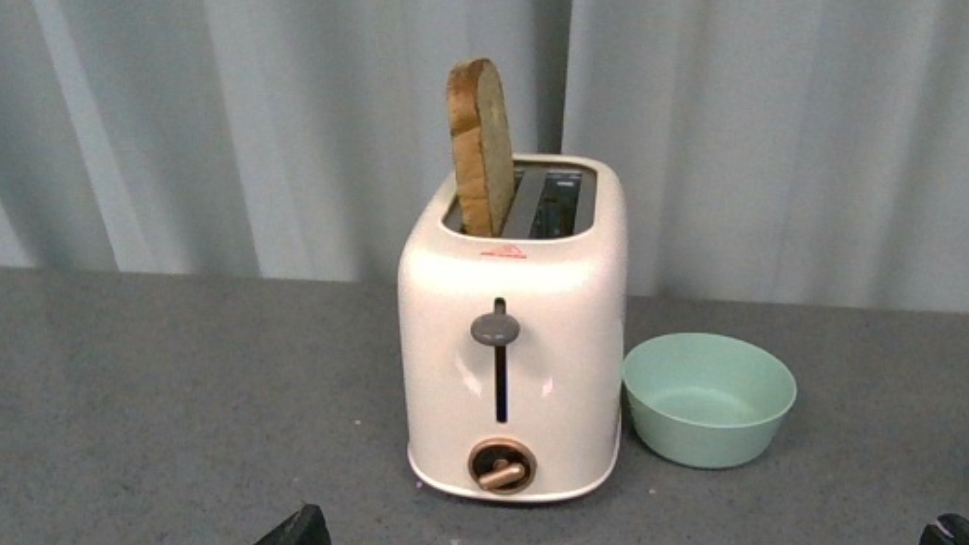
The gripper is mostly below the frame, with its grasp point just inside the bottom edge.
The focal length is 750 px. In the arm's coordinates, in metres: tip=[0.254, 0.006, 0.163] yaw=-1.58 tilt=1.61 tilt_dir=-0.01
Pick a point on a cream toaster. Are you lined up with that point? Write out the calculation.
Cream toaster: pixel (514, 352)
Spot straight below the gripper: below the picture
Error right in the picture ≈ -0.025 m
Error up in the picture ≈ 0.270 m
Picture right, in the arm's axes = (cos(yaw), sin(yaw)) = (cos(-1.58), sin(-1.58)) = (-0.009, -1.000)
Picture up, in the arm's axes = (-sin(yaw), cos(yaw)) = (1.000, -0.009)
Move = error right · picture right + error up · picture up = -0.025 · (-0.009, -1.000) + 0.270 · (1.000, -0.009) = (0.270, 0.023) m
Goal = tip + move = (0.254, 0.006) + (0.270, 0.023) = (0.524, 0.029) m
Length of the move = √(0.270² + 0.023²) = 0.271 m
Lined up (within 0.02 m)? 0.271 ≥ 0.02, so no
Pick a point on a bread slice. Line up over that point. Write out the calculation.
Bread slice: pixel (482, 147)
Spot straight below the gripper: below the picture
Error right in the picture ≈ -0.048 m
Error up in the picture ≈ 0.361 m
Picture right, in the arm's axes = (cos(yaw), sin(yaw)) = (cos(-1.58), sin(-1.58)) = (-0.009, -1.000)
Picture up, in the arm's axes = (-sin(yaw), cos(yaw)) = (1.000, -0.009)
Move = error right · picture right + error up · picture up = -0.048 · (-0.009, -1.000) + 0.361 · (1.000, -0.009) = (0.361, 0.045) m
Goal = tip + move = (0.254, 0.006) + (0.361, 0.045) = (0.615, 0.051) m
Length of the move = √(0.361² + 0.045²) = 0.364 m
Already lined up (within 0.02 m)? 0.364 ≥ 0.02, so no
